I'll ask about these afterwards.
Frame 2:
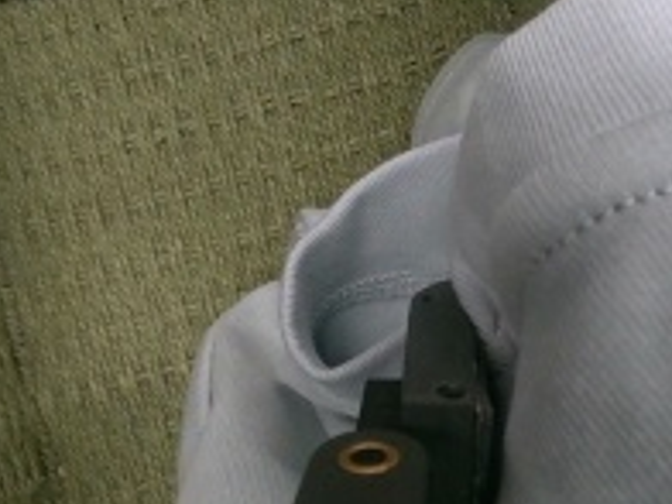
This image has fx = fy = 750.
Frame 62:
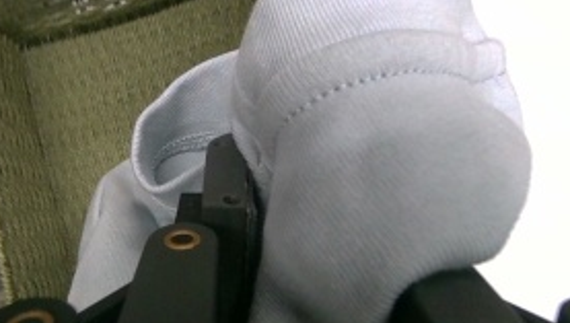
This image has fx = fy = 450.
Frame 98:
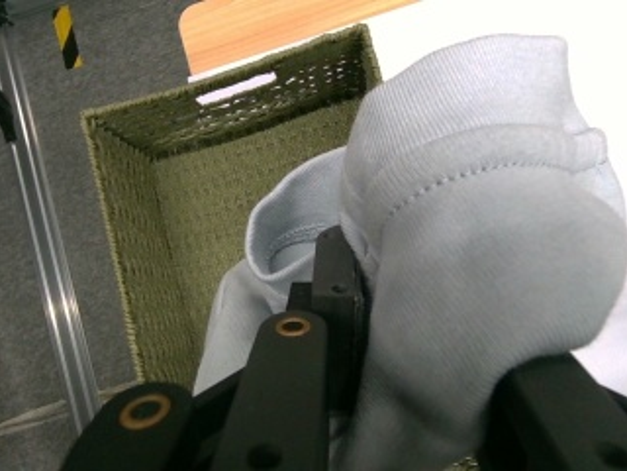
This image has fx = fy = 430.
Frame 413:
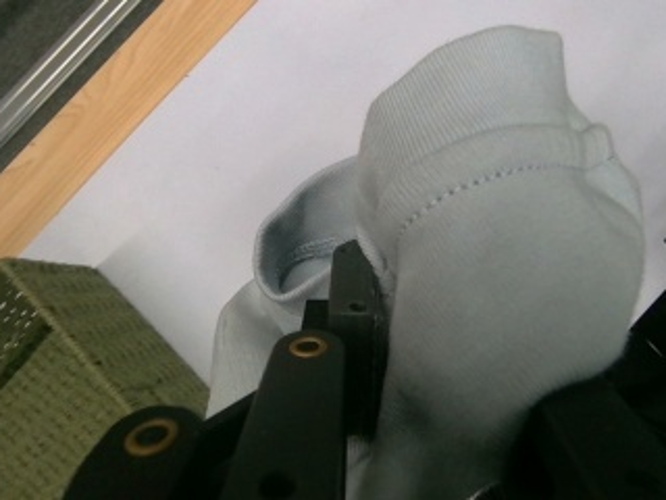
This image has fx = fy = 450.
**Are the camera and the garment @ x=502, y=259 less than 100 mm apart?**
yes

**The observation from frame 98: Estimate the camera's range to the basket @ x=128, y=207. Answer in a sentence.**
In camera coordinates, the basket @ x=128, y=207 has a depth of 400 mm.

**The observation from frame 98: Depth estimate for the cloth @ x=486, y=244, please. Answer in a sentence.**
From the lens, the cloth @ x=486, y=244 is about 66 mm away.

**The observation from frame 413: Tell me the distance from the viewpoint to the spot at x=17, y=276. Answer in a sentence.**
The z-distance from the camera to the spot at x=17, y=276 is 356 mm.

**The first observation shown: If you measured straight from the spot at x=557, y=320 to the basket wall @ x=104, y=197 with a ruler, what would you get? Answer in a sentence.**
distance from the spot at x=557, y=320 to the basket wall @ x=104, y=197 is roughly 299 mm

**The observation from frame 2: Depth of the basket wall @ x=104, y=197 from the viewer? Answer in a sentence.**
The camera's distance to the basket wall @ x=104, y=197 comes out to 344 mm.

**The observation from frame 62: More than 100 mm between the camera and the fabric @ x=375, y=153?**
no

